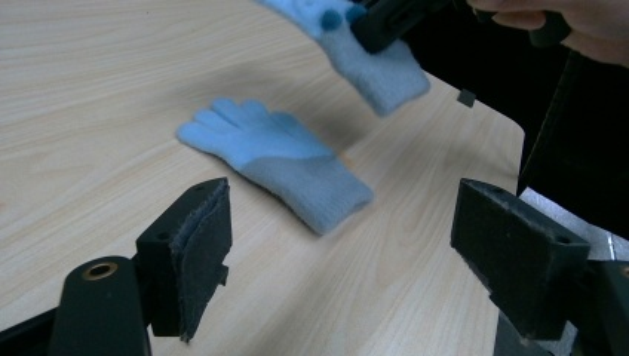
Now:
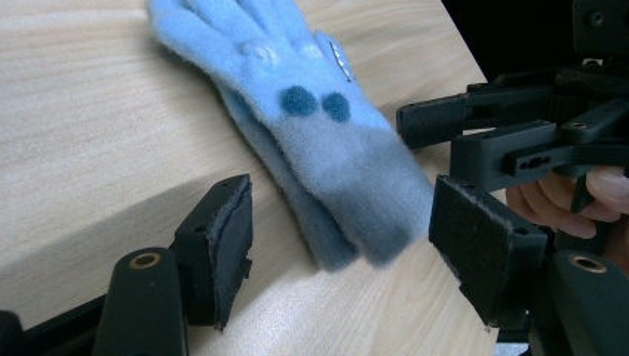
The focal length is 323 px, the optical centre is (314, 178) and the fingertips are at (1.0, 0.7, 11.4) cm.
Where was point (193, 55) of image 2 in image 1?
[199, 145]
